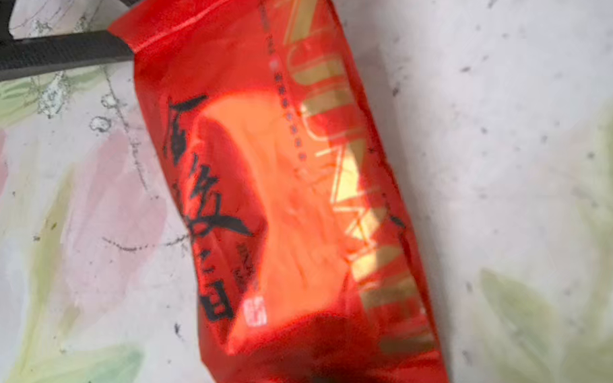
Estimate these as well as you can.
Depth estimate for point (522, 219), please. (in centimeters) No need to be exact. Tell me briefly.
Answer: Point (522, 219) has a depth from the camera of 9 centimeters.
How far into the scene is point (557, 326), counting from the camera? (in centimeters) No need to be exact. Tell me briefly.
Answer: Point (557, 326) has a depth from the camera of 8 centimeters.
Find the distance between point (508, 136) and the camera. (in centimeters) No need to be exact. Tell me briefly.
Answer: The z-distance from the camera to point (508, 136) is 9 centimeters.
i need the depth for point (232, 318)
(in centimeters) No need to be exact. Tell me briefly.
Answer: The estimated depth of point (232, 318) from the camera is 10 centimeters.
